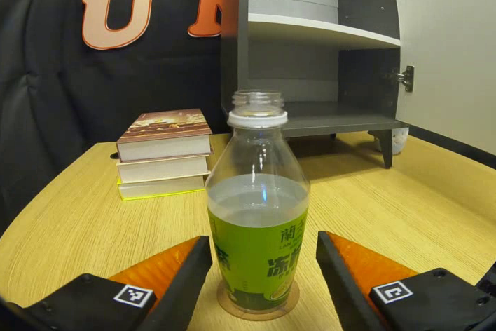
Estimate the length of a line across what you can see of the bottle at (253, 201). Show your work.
Physical size ≈ 5.3 cm
Edges: (207, 201), (307, 201)
Size in the image = 307 − 207 = 100 px
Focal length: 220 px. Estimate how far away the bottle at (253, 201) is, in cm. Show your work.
Distance = focal length × physical size / size in the image = 220 × 5.3 / 100 = 11.7 cm
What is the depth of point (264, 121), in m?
0.107
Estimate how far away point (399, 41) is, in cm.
36.8
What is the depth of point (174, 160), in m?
0.349
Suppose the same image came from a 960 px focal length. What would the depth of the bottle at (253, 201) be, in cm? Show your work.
Distance = focal length × physical size / size in the image = 960 × 5.3 / 100 = 50.9 cm
